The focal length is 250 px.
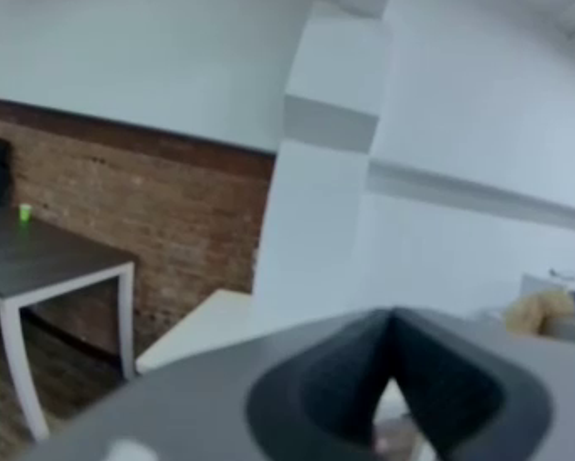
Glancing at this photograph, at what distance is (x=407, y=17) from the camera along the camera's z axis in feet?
3.47

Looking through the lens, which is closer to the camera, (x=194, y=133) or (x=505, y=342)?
(x=505, y=342)

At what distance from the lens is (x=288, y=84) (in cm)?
96.4

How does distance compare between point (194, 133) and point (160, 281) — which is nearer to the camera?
point (194, 133)

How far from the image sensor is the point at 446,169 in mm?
1084

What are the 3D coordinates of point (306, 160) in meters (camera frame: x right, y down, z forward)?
(0.076, -0.309, 1.126)

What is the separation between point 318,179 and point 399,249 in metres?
0.59

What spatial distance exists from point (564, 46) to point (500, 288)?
217.6 centimetres

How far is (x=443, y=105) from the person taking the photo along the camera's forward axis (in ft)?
3.50

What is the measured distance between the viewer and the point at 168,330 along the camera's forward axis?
1.48m

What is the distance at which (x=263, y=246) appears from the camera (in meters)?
1.17

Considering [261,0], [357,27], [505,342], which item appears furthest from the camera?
[261,0]

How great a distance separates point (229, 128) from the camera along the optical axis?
1214 millimetres

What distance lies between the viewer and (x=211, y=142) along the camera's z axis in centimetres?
136.7

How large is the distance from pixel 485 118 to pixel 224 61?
148.7 cm

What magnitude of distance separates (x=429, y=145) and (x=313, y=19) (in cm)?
84.9

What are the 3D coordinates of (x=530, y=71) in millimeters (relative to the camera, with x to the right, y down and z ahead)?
(1588, -1087, 971)

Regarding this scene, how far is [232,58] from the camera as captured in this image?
1.19 meters

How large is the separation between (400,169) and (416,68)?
23.12 inches

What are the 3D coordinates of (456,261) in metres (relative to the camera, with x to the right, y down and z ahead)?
(0.949, 0.218, 1.258)

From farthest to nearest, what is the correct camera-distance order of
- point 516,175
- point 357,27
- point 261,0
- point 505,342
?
1. point 261,0
2. point 516,175
3. point 357,27
4. point 505,342

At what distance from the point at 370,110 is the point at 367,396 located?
1.05m

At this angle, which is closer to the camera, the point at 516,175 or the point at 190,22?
the point at 516,175
